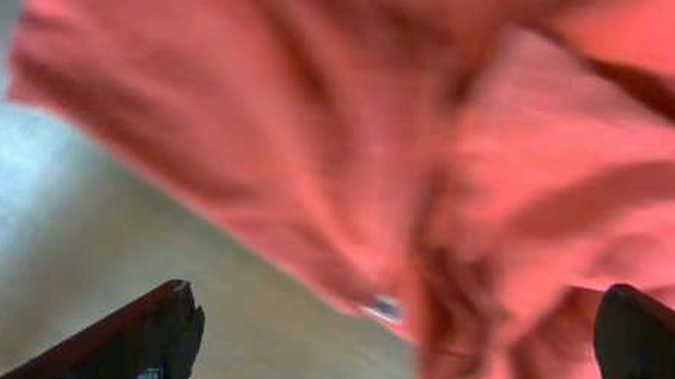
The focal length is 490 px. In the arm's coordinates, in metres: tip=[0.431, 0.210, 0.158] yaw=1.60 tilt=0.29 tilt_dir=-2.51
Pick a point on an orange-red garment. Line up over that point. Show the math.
Orange-red garment: at (484, 143)
Going straight down, the gripper lands at: (449, 147)
Offset right in the picture ≈ 0.016 m
Offset up in the picture ≈ 0.004 m
Picture right, in the arm's axes = (cos(yaw), sin(yaw)) = (cos(1.60), sin(1.60)) = (-0.029, 1.000)
Picture up, in the arm's axes = (-sin(yaw), cos(yaw)) = (-1.000, -0.029)
Move = offset right × picture right + offset up × picture up = 0.016 × (-0.029, 1.000) + 0.004 × (-1.000, -0.029) = (-0.004, 0.016) m
New position = tip + move = (0.431, 0.210) + (-0.004, 0.016) = (0.427, 0.226) m
Distance to move = √((-0.004)² + 0.016²) = 0.016 m
Lined up before the move (within 0.02 m)? 0.016 < 0.02, so yes
